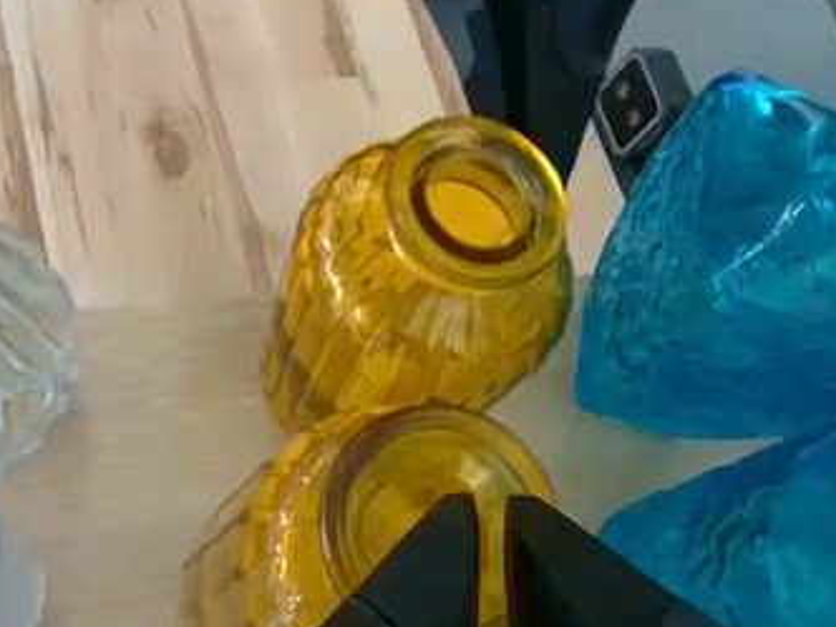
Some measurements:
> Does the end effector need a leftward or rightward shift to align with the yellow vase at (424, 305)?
Left
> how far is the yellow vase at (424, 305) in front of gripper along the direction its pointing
5.7 cm
